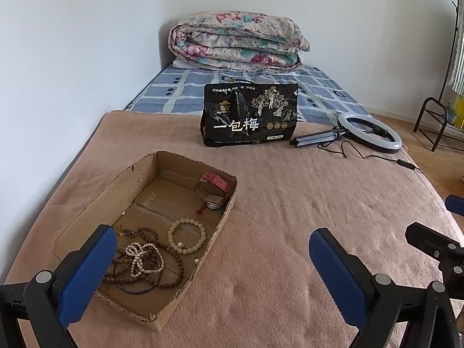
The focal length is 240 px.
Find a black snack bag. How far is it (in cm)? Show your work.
Pixel: (250, 114)
Edges: (249, 81), (249, 144)
Apparent size = 144 − 81 = 63 px
True size ≈ 15.0 cm
Distance from the camera = focal length × true size ÷ apparent size = 240 × 15.0 ÷ 63 = 57.1 cm
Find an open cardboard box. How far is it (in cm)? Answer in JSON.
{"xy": [138, 177], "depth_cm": 39.5}
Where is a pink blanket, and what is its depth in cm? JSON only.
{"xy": [286, 226], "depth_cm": 36.8}
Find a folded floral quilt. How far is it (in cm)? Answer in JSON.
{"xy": [236, 40], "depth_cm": 108.1}
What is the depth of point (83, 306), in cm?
6.8
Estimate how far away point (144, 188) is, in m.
0.41
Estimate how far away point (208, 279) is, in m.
0.29
